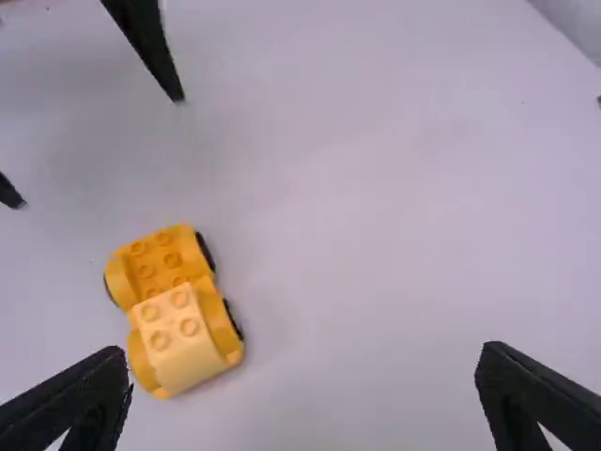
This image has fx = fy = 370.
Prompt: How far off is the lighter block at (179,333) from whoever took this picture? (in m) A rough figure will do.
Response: Roughly 0.19 metres.

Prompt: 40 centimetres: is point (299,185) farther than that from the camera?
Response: No.

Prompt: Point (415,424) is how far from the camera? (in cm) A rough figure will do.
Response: Depth: 21 centimetres.

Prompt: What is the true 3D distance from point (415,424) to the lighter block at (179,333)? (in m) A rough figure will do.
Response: Estimated: 0.14 metres.

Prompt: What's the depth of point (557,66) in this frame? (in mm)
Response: Somewhere near 323 millimetres.

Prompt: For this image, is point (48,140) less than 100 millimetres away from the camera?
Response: No.

